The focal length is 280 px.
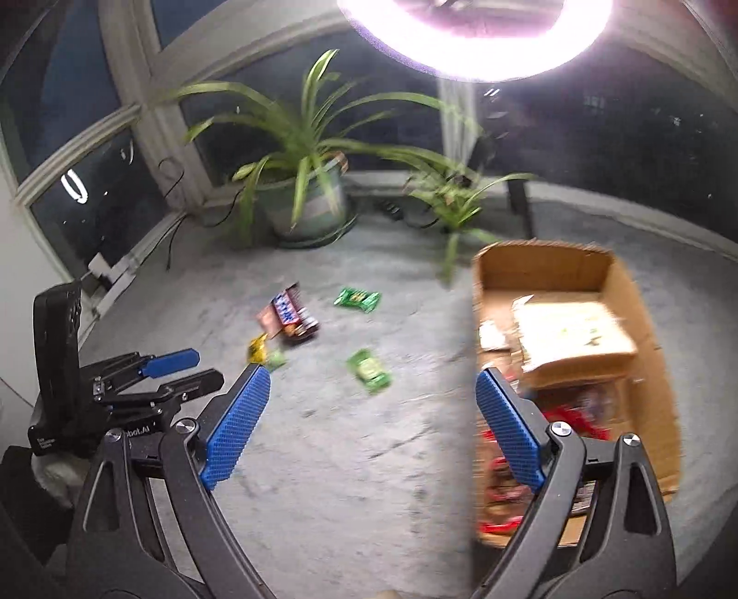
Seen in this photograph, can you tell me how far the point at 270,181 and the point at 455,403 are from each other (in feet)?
1.18

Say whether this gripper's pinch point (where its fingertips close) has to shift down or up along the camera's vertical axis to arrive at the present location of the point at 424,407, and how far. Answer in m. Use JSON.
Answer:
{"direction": "down", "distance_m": 0.065}

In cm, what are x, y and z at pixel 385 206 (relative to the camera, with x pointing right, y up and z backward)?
(2.5, 13.8, -44.6)

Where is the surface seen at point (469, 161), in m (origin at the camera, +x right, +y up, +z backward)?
(0.118, 0.156, -0.301)

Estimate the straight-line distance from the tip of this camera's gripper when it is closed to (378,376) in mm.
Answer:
137

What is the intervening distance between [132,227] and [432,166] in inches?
29.45

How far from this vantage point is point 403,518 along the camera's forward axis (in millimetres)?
167

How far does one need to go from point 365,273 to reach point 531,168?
1.124 feet

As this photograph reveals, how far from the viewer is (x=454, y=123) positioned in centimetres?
35.2

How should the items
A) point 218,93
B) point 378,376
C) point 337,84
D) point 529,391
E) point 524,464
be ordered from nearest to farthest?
point 524,464, point 529,391, point 378,376, point 337,84, point 218,93

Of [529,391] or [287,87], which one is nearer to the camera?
[529,391]

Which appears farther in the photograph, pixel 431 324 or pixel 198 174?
pixel 198 174

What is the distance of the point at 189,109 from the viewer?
20.14 inches

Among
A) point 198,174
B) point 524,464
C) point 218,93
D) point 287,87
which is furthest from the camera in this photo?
point 198,174

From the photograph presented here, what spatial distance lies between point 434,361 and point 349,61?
1.530 ft

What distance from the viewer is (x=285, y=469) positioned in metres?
0.21

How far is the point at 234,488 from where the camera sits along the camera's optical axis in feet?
0.65

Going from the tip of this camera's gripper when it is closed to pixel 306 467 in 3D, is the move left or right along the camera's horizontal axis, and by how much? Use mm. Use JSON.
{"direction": "left", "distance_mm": 57}

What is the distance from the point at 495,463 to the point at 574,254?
0.725ft

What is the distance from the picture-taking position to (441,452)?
200 millimetres

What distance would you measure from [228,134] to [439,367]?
67.7cm

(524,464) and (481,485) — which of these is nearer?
(524,464)

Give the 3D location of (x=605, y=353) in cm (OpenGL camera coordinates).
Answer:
(18.6, -4.9, -16.3)

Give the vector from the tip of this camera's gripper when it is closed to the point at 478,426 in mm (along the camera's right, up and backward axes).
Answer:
(83, -70, -64)

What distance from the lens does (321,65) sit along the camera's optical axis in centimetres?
22.4

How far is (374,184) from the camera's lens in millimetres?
507

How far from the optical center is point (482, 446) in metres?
0.15
